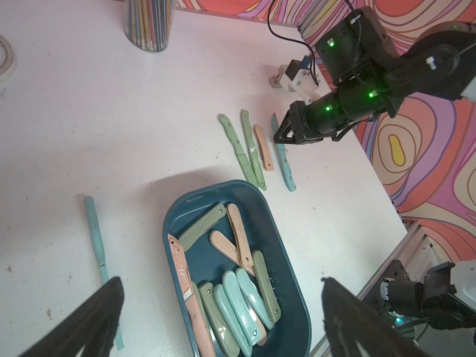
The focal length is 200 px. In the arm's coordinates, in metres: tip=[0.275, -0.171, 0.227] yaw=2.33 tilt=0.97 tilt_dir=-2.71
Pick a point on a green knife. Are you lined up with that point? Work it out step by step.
Green knife: pixel (253, 155)
Going straight down, the gripper lands at: (153, 278)
Offset right in the picture ~ 0.167 m
Offset up in the picture ~ 0.210 m
Picture right, in the arm's axes = (cos(yaw), sin(yaw)) = (cos(2.33), sin(2.33)) = (-0.688, 0.725)
Picture up, in the arm's axes = (-sin(yaw), cos(yaw)) = (-0.725, -0.688)
Move = offset right * picture right + offset up * picture up = 0.167 * (-0.688, 0.725) + 0.210 * (-0.725, -0.688) = (-0.267, -0.023) m
New position = tip + move = (0.275, -0.171) + (-0.267, -0.023) = (0.008, -0.194) m
Length of the move = sqrt((-0.267)**2 + (-0.023)**2) = 0.268 m
Lined up (within 0.02 m)? 0.268 >= 0.02, so no
